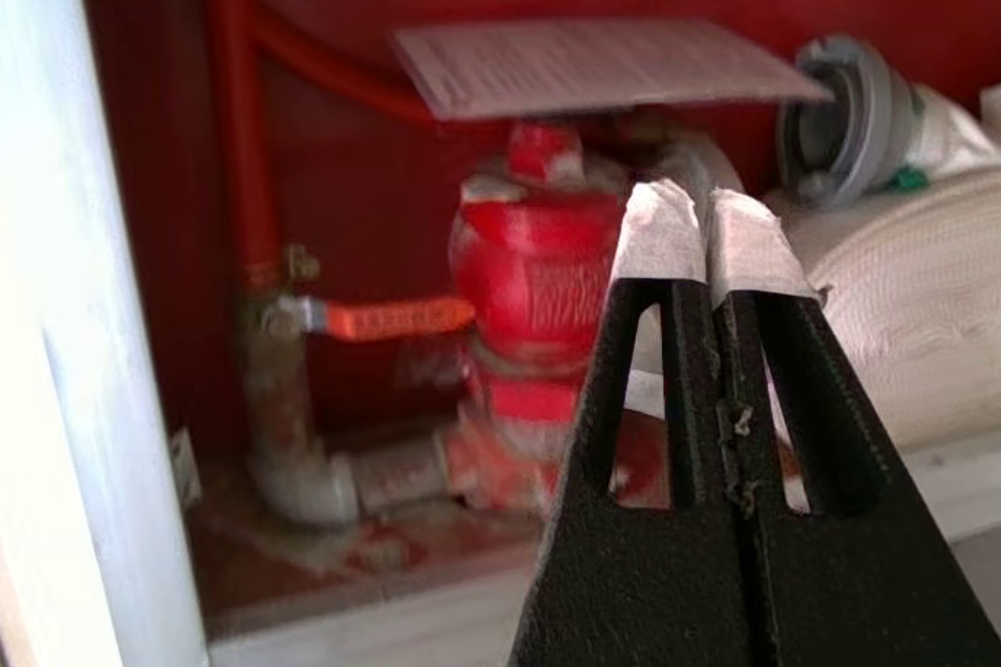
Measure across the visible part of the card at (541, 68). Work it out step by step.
Physical size ~ 20.1 cm
Opposite edges: (408, 74), (780, 58)
Apparent size = sqrt((780 - 408)**2 + (74 - 58)**2) = 372 px
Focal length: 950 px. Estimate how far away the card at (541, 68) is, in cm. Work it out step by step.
Distance = focal length * physical size / apparent size = 950 * 20.1 / 372 = 51.3 cm
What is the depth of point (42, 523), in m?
0.596
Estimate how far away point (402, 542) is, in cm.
55.4
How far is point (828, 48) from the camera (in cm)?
59.8
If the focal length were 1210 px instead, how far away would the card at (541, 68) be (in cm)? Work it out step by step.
Distance = focal length * physical size / apparent size = 1210 * 20.1 / 372 = 65.4 cm
